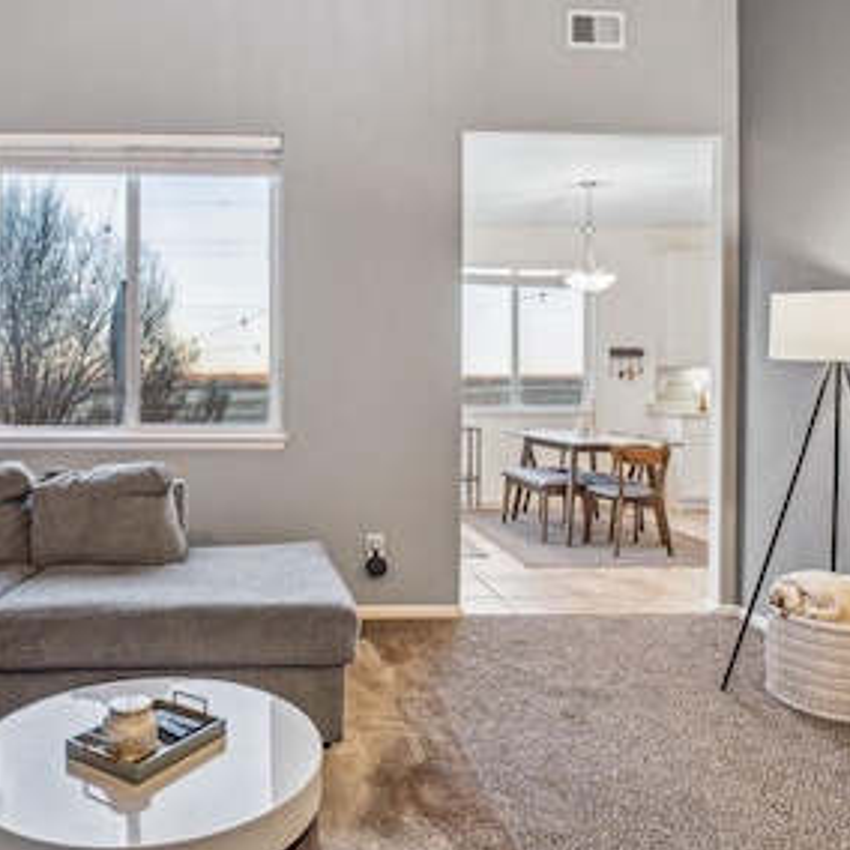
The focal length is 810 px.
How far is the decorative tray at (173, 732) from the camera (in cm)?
164.8
